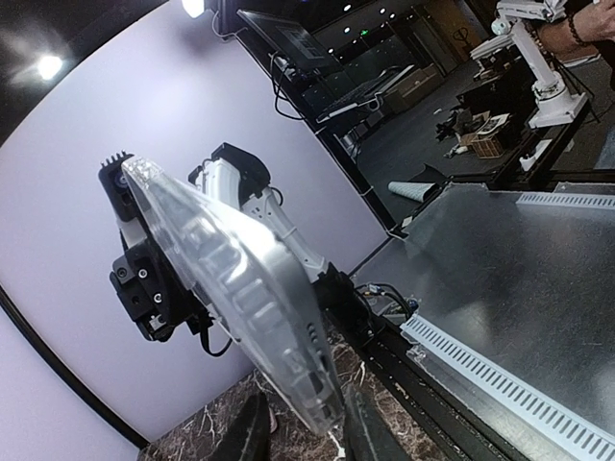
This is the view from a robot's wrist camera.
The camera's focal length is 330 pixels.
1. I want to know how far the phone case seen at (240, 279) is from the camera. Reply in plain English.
Relative to the camera, the phone case seen at (240, 279) sits at a depth of 0.06 meters.
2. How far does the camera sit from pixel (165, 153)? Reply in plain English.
The range from the camera to pixel (165, 153) is 0.76 meters.
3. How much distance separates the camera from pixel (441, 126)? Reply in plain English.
From where the picture was taken, pixel (441, 126) is about 4.10 meters away.
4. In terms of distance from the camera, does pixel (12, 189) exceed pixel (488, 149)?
No
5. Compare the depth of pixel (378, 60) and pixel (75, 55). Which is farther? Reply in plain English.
As for pixel (378, 60) and pixel (75, 55), the farther away is pixel (378, 60).
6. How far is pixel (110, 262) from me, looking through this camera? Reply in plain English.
The picture puts pixel (110, 262) at a depth of 0.77 meters.
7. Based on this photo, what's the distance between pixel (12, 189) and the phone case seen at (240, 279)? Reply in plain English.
The direct distance between pixel (12, 189) and the phone case seen at (240, 279) works out to 1.02 meters.
